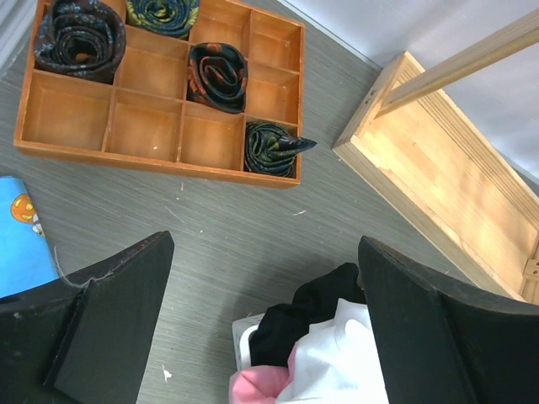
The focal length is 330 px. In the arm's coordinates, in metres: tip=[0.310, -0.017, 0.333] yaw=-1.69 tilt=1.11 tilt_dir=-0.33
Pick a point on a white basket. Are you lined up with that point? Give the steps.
White basket: at (244, 327)
Going straight down, the gripper lands at: (170, 254)
Gap right in the picture ~ 0.084 m
Gap up in the picture ~ -0.088 m
Picture right, in the arm's axes = (cos(yaw), sin(yaw)) = (cos(-1.69), sin(-1.69)) = (-0.119, -0.993)
Picture up, in the arm's axes = (-sin(yaw), cos(yaw)) = (0.993, -0.119)
Move = gap right * picture right + gap up * picture up = 0.084 * (-0.119, -0.993) + (-0.088) * (0.993, -0.119) = (-0.097, -0.073) m
New position = tip + move = (0.310, -0.017) + (-0.097, -0.073) = (0.213, -0.090) m
Distance to move = sqrt((-0.097)**2 + (-0.073)**2) = 0.121 m
Lined up (within 0.02 m)? 0.121 >= 0.02, so no
